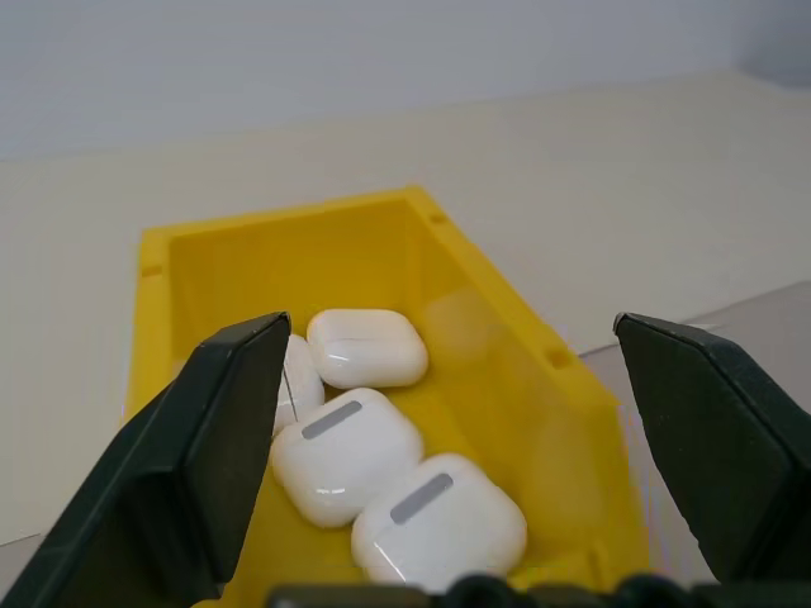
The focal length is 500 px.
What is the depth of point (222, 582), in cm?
6.9
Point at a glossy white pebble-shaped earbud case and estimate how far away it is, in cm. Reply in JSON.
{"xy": [361, 347], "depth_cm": 20.7}
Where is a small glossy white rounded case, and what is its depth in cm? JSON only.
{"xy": [352, 446], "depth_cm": 17.1}
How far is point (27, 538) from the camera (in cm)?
16.8
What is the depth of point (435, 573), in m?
0.140
